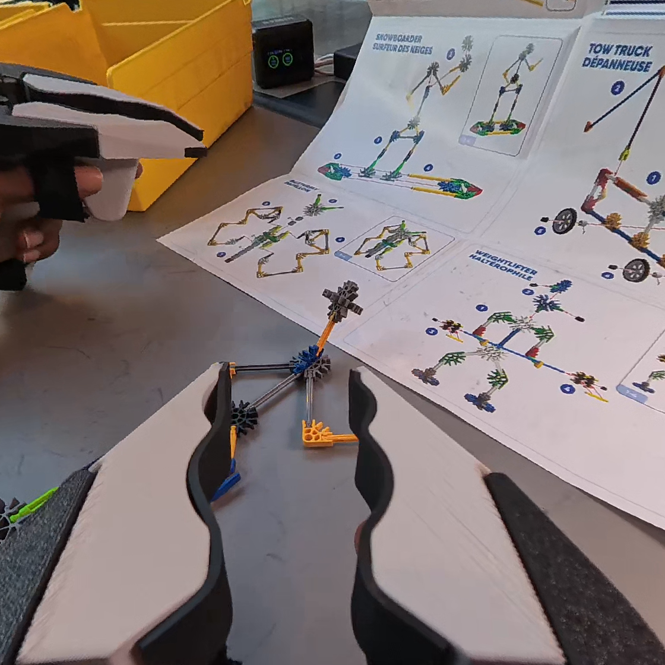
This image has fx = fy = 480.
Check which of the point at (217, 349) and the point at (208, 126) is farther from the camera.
point at (208, 126)

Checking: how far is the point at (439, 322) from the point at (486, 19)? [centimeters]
23.2

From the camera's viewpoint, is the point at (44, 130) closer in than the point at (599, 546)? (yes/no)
No.

